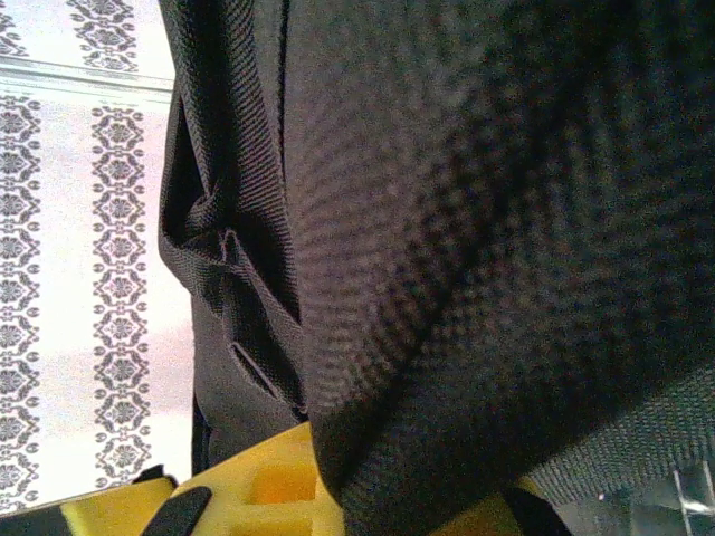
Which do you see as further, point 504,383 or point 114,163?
point 114,163

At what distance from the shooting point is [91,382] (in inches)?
24.10

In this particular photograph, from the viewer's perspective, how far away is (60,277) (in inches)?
24.14

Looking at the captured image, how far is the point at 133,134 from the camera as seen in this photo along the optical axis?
26.60 inches

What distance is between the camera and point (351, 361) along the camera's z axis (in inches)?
2.37

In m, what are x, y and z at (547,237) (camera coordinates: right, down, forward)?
(0.019, -0.004, 0.043)

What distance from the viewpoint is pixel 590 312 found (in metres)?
0.041

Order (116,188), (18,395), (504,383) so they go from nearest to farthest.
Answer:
(504,383) → (18,395) → (116,188)

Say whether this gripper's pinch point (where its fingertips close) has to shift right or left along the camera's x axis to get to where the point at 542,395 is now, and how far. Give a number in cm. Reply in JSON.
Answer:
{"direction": "right", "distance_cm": 1.9}

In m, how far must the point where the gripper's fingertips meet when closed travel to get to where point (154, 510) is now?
0.132

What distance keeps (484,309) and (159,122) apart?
764 mm

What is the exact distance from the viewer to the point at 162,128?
0.693 meters

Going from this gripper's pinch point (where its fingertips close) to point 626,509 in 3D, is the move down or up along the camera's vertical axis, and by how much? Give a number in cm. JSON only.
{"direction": "down", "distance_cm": 3.9}

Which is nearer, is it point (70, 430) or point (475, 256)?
point (475, 256)

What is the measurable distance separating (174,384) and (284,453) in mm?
653

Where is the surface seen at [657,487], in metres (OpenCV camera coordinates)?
(0.088, 0.063, 0.128)

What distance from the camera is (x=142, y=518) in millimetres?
172

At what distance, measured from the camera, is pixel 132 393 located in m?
0.631

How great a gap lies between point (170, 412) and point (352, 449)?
0.674 m

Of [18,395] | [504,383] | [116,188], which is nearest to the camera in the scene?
[504,383]

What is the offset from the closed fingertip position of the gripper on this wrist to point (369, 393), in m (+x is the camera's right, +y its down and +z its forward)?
(0.001, -0.019, -0.034)

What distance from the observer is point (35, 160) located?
0.618 metres

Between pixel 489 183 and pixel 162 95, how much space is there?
76.4 cm

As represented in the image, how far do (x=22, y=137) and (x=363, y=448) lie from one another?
0.760 meters

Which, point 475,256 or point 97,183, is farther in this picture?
point 97,183

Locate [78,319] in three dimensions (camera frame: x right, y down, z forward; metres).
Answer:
(-0.394, 0.067, 0.616)
